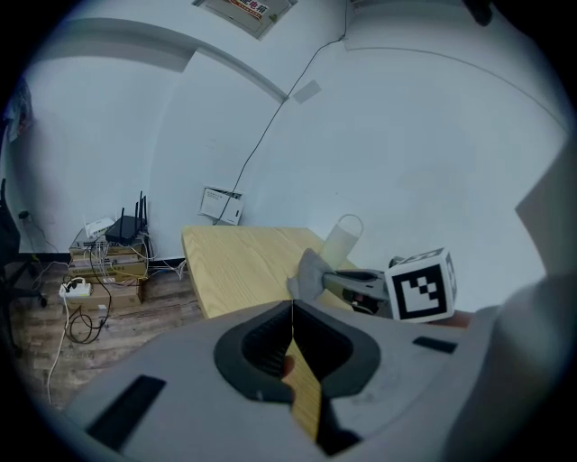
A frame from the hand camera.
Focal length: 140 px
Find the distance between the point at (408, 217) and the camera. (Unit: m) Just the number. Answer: 0.446
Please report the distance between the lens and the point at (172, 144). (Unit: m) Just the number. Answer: 0.530
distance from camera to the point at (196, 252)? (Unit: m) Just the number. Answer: 0.272
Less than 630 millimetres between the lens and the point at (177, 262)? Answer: Nope
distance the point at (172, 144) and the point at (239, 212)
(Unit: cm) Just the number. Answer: 58.8
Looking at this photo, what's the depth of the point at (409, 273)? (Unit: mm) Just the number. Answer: 109
